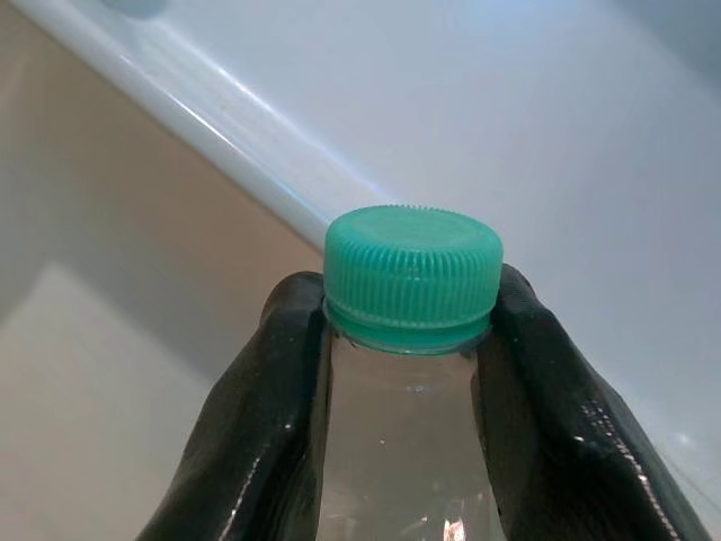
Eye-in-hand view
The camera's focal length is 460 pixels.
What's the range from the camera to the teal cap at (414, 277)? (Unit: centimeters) 6.6
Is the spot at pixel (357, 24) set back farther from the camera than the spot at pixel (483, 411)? Yes
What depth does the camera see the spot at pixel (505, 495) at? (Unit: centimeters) 6.9
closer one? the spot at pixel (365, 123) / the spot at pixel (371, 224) spot at pixel (371, 224)
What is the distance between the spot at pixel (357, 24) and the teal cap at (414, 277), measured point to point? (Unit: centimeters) 11.2
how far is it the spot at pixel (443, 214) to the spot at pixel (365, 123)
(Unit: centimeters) 7.3
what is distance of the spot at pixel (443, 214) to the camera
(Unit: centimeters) 8.6
